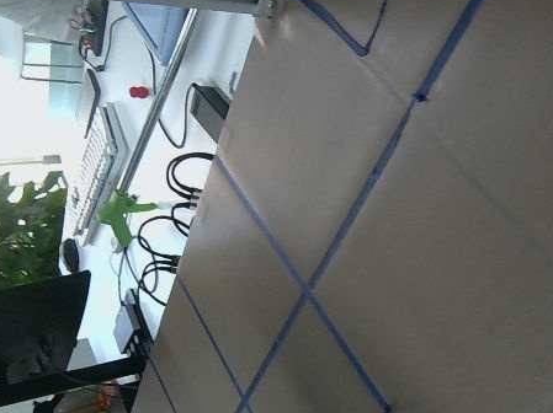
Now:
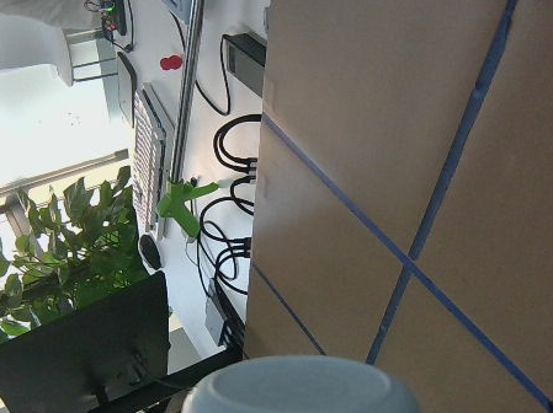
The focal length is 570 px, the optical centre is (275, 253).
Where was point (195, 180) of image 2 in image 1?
[135, 197]
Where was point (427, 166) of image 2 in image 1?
[332, 220]
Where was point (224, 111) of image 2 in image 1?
[178, 144]
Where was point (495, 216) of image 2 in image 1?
[371, 264]
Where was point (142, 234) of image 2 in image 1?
[66, 237]
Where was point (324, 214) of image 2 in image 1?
[249, 243]
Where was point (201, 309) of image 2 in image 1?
[112, 317]
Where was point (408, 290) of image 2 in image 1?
[302, 312]
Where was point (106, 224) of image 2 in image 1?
[22, 223]
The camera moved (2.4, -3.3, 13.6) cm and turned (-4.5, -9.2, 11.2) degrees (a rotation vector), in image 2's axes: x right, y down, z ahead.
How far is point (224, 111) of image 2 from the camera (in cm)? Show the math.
Same point in image 1: (178, 144)
Lens distortion: small
With the camera's turn undone = (178, 144) rotated by (4.5, 9.2, -11.2) degrees = (245, 111)
Parallax in x = 245 - 224 = 21 px
Pixels from centre = 245 - 275 = -30 px
Depth = (focal length * move right - pixels from centre * move ahead) / parallax = (570 * 2.4 - (-30) * 13.6) / 21 = (1368 - (-408)) / 21 = 1776 / 21 = 84.6 cm
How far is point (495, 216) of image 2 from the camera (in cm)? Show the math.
Same point in image 1: (371, 264)
Lens distortion: small
With the camera's turn undone = (371, 264) rotated by (4.5, 9.2, -11.2) degrees = (464, 190)
Parallax in x = 464 - 495 = -31 px
Pixels from centre = 464 - 275 = 189 px
Depth = (focal length * move right - pixels from centre * move ahead) / parallax = (570 * 2.4 - 189 * 13.6) / (-31) = (1368 - 2570.4) / (-31) = -1202.4 / (-31) = 38.8 cm
